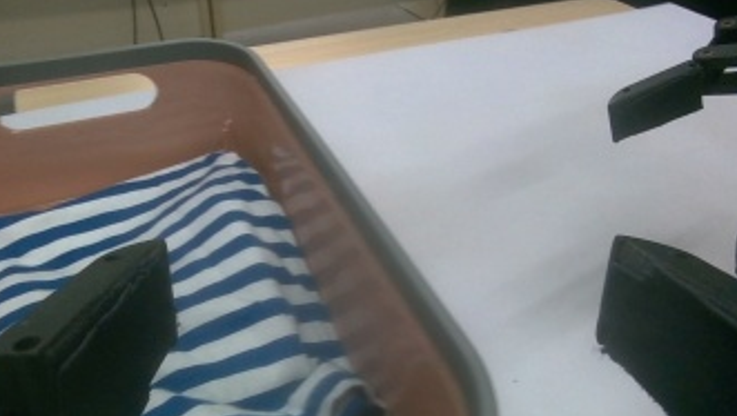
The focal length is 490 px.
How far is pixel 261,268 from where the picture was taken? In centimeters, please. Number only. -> 21.2
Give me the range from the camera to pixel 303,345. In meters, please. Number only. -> 0.204
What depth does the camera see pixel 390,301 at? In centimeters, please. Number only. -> 16.5
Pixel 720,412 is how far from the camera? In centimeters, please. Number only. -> 7.0
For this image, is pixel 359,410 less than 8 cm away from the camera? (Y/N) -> N.
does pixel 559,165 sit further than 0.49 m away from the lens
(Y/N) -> N.
